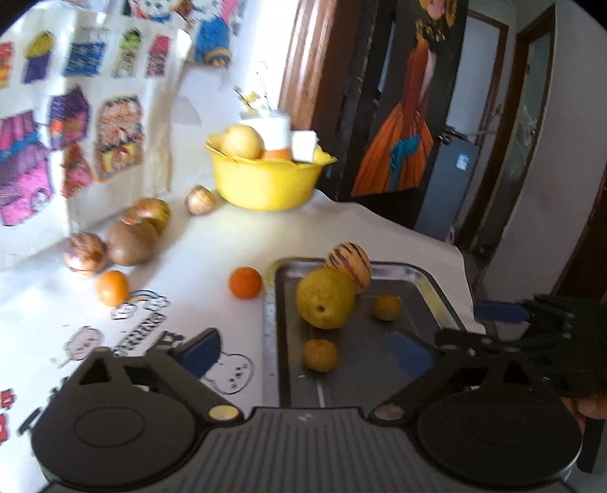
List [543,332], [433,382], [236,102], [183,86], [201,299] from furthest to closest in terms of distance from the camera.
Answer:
[236,102], [183,86], [201,299], [543,332], [433,382]

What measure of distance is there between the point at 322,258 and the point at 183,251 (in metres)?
0.174

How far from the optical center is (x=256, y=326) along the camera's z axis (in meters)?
0.251

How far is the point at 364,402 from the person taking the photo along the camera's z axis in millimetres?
199

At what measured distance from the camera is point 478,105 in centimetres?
169.7

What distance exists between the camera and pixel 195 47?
313mm

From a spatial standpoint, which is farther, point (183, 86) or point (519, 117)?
point (519, 117)

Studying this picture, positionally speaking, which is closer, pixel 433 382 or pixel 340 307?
pixel 433 382

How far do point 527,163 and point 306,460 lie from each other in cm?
176.5

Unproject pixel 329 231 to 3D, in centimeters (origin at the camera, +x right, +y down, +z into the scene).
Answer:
(3.8, -4.9, 44.0)

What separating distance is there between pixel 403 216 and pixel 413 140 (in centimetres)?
41.5

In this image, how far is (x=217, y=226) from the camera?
1.277ft

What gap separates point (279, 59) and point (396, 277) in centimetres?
46.4

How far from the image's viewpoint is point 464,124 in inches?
71.46

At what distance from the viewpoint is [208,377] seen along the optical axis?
19.5 cm

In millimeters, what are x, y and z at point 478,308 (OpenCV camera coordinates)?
(158, 42, 220)

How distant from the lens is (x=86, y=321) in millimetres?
201

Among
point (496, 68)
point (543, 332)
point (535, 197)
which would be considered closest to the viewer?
point (543, 332)

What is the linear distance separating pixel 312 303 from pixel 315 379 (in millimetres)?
64

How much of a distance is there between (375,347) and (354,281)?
0.233ft

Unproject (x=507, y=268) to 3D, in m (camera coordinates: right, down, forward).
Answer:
(1.048, 0.027, 1.188)

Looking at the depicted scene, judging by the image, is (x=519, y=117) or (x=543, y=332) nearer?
(x=543, y=332)

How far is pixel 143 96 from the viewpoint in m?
0.275
